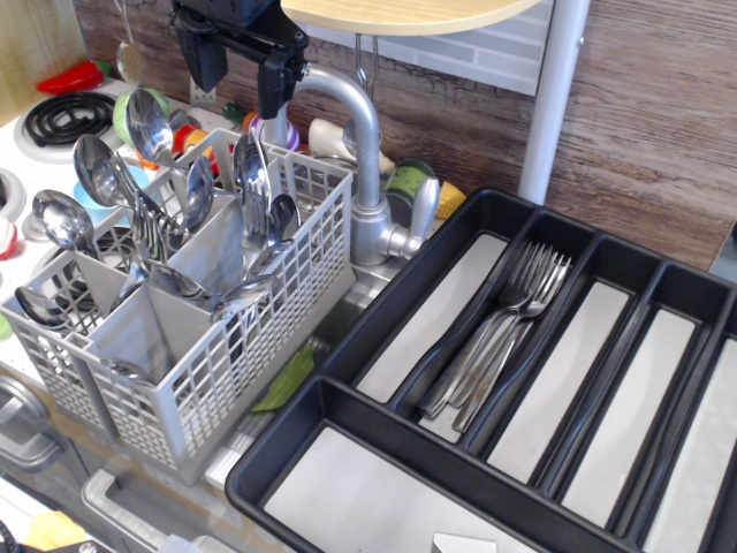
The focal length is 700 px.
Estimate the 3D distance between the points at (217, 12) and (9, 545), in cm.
31.1
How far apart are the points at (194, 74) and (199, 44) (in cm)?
2.5
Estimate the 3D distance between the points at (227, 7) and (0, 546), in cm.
30.9
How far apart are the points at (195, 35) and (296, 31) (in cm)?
7.0
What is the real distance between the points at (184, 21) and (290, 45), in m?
0.079
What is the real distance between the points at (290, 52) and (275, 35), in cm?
1.7
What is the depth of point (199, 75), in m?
0.474
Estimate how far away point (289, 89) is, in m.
0.476
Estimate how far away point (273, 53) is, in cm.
43.6
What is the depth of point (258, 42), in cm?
44.7
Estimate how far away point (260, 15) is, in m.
0.434
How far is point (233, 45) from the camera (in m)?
0.449
